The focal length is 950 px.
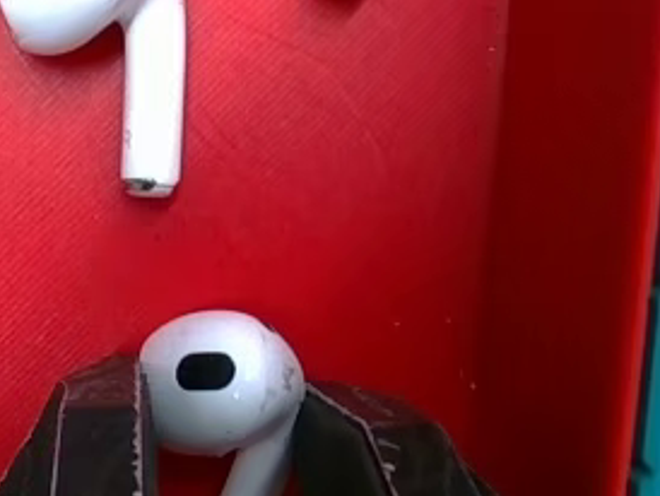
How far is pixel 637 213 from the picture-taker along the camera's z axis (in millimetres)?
90

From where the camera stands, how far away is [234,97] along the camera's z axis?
0.110 meters

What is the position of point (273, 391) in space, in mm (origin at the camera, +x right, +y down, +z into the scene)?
(-6, 14, 94)

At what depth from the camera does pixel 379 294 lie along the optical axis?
0.115 m

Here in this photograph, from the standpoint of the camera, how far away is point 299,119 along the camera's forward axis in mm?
112

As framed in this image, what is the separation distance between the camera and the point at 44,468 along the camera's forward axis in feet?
0.226

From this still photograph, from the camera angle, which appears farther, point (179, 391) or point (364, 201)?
point (364, 201)

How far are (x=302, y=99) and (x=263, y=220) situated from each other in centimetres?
1.4

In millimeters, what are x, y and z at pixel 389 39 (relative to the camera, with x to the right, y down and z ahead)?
(6, -24, 115)

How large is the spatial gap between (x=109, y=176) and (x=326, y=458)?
0.135ft

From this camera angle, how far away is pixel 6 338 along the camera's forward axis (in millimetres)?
105

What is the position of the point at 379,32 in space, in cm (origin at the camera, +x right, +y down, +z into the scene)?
(0.5, -2.4, 11.5)

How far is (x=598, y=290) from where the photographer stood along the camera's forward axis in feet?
0.315

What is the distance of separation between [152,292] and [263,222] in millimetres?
15

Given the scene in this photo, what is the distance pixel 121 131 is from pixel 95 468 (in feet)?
0.153

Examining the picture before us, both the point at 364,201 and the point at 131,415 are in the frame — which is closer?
the point at 131,415

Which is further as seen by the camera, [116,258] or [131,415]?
[116,258]

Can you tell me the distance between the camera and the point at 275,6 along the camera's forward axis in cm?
11.2

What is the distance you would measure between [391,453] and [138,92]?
4.9 cm

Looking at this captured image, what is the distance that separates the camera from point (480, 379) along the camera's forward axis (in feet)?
0.388
